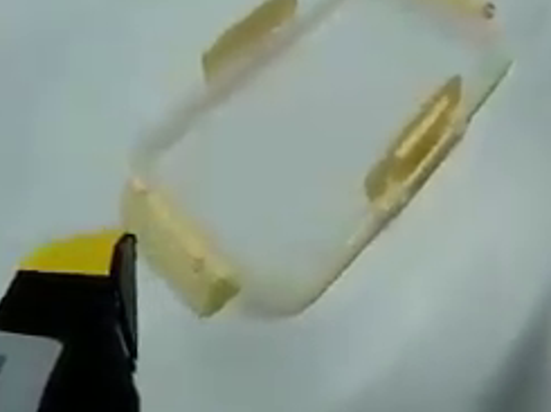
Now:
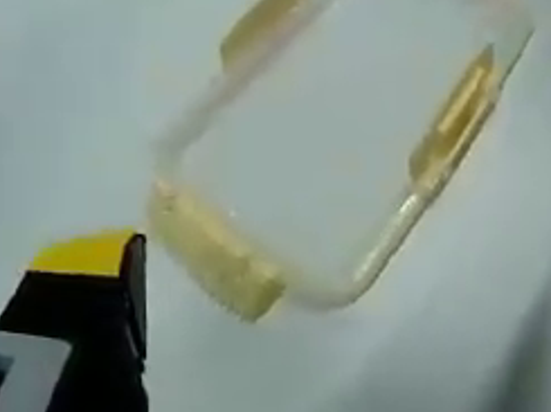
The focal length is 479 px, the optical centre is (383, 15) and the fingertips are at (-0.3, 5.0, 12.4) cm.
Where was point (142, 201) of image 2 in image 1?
[118, 197]
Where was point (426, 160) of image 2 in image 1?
[383, 183]
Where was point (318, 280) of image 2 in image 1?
[271, 286]
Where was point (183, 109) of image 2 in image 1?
[163, 113]
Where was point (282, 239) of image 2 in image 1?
[240, 243]
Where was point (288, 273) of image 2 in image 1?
[243, 276]
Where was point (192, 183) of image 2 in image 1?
[166, 184]
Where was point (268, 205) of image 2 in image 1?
[232, 210]
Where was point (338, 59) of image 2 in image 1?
[316, 79]
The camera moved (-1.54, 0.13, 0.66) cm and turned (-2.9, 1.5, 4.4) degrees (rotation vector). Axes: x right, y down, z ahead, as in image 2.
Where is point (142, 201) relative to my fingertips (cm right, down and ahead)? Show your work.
Match in image 1: (118, 197)
Lens distortion: too large to triangulate
Depth ≈ 17.9 cm
Right of the camera ≈ -10.6 cm
Down from the camera ≈ 8.2 cm
Offset = (right, down, depth) − fingertips = (-10.6, 8.2, 17.9) − (-0.3, 5.0, 12.4) = (-10.3, 3.2, 5.5) cm
Between the fingers? no
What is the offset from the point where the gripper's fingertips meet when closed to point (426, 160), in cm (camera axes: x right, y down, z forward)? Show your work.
Match in image 1: (383, 183)
Lens distortion: small
Without the rotation = (383, 183) rotated by (2.9, -1.5, -4.4) degrees = (382, 156)
Disparity in x = 382 − 426 = -44 px
Pixels from centre = 382 − 383 = -1 px
Depth = (focal length × move right − pixels from centre × move ahead) / disparity = (479 × (-1.54) − (-1) × 0.66) / (-44) = (-737.66 − (-0.66)) / (-44) = -737 / (-44) = 16.8 cm
Right of the camera ≈ 1.6 cm
Down from the camera ≈ 5.3 cm
Offset = (right, down, depth) − fingertips = (1.6, 5.3, 16.8) − (-0.3, 5.0, 12.4) = (1.9, 0.3, 4.4) cm
Between the fingers? no
